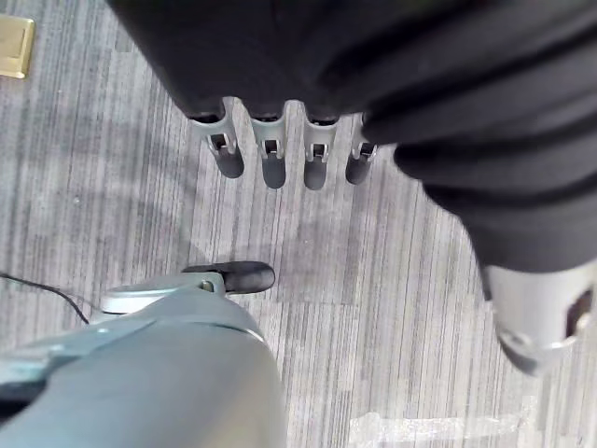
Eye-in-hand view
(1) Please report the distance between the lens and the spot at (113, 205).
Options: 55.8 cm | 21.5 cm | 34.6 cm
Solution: 55.8 cm
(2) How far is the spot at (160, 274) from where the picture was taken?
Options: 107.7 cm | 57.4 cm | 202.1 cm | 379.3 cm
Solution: 57.4 cm
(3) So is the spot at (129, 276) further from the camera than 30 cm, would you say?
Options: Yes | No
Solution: Yes
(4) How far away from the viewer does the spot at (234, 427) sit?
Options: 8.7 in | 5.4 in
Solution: 5.4 in
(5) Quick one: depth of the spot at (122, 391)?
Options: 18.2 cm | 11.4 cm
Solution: 11.4 cm
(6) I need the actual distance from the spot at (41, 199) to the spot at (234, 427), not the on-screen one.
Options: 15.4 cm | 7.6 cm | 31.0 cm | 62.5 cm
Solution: 62.5 cm
